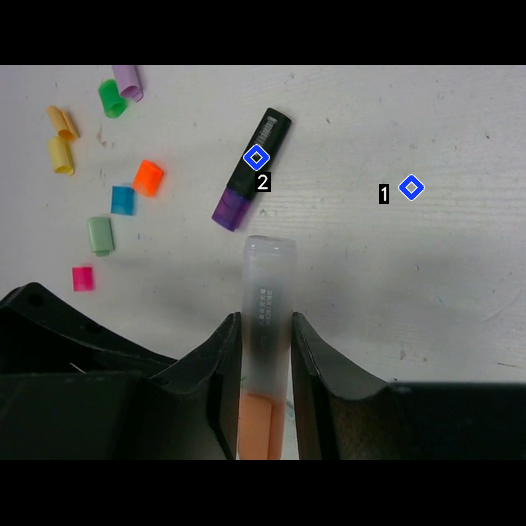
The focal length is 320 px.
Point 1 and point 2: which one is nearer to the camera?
Point 1

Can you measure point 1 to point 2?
121mm

